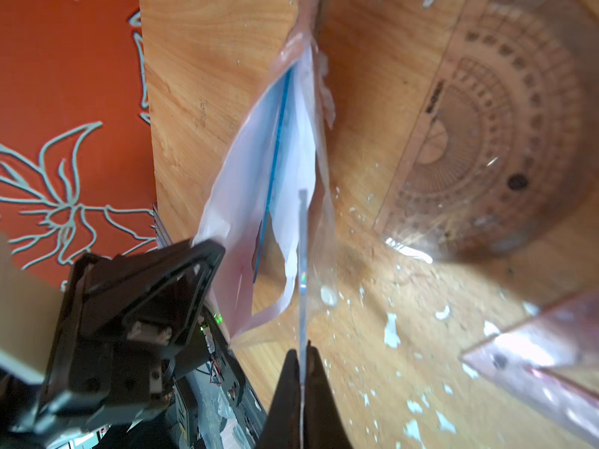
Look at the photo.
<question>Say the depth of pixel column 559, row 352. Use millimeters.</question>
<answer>around 85mm</answer>
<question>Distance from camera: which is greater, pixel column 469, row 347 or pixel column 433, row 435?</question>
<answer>pixel column 433, row 435</answer>
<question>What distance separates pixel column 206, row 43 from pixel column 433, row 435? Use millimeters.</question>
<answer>around 313mm</answer>
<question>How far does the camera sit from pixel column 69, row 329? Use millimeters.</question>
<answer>around 141mm</answer>
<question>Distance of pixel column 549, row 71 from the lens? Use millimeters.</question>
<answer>around 73mm</answer>
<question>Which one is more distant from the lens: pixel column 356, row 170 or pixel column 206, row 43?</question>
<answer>pixel column 206, row 43</answer>
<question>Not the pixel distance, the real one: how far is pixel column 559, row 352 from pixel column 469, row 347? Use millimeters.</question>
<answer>around 29mm</answer>
